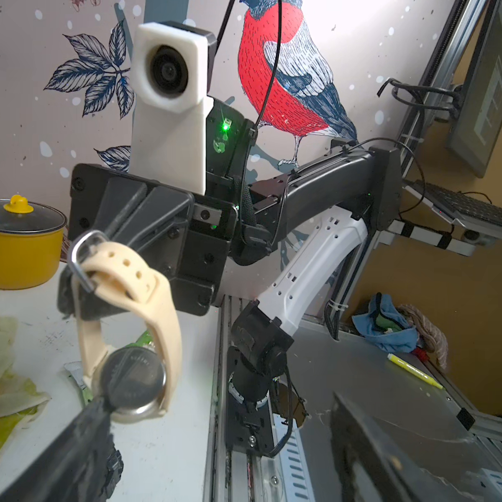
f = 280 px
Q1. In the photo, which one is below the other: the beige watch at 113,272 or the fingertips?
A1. the fingertips

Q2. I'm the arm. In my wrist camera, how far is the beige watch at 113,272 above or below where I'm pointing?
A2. up 3.9 cm

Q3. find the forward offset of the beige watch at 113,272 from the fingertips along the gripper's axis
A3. about 1.6 cm

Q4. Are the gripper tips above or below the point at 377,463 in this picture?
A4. above

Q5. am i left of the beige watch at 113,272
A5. nope

